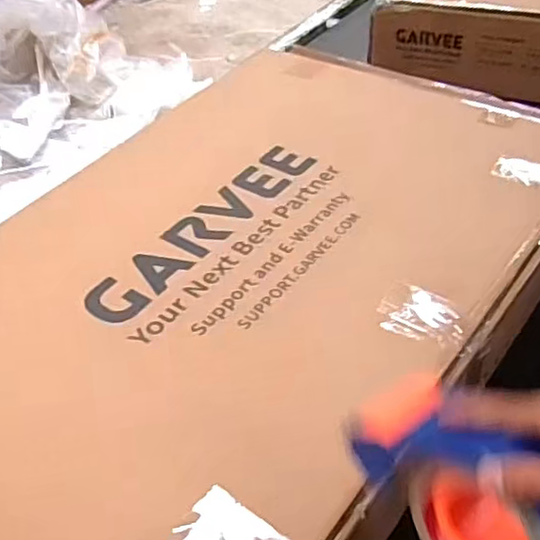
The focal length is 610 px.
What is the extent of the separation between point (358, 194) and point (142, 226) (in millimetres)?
283

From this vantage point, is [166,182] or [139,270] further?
[166,182]

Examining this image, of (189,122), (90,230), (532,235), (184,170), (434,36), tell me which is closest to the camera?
(532,235)

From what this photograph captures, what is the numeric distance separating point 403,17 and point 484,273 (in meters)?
0.757

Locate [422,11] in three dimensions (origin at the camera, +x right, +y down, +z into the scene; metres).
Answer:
(0.300, -0.487, 1.228)

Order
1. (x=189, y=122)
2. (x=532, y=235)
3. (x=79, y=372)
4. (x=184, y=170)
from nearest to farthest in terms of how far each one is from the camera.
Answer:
(x=79, y=372)
(x=532, y=235)
(x=184, y=170)
(x=189, y=122)

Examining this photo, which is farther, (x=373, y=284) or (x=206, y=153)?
(x=206, y=153)

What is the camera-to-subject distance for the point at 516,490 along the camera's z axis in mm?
296

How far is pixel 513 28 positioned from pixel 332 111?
0.464 m

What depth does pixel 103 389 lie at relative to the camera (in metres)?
0.637

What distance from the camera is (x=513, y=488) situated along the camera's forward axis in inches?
11.67

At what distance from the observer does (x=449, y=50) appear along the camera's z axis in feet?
4.146

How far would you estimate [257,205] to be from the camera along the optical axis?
0.821 m

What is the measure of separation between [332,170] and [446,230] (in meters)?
0.187

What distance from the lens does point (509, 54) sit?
1.216 m

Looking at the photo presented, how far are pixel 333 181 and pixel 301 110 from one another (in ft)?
0.691

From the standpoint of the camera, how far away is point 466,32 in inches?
48.59

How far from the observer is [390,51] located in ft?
4.272

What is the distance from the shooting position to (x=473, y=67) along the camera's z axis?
126.2 cm

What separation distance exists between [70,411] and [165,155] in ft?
1.528

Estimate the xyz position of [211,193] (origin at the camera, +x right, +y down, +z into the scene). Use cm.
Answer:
(-7.5, -9.8, 86.0)

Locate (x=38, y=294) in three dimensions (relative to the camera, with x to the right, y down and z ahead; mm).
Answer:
(-263, 33, 733)
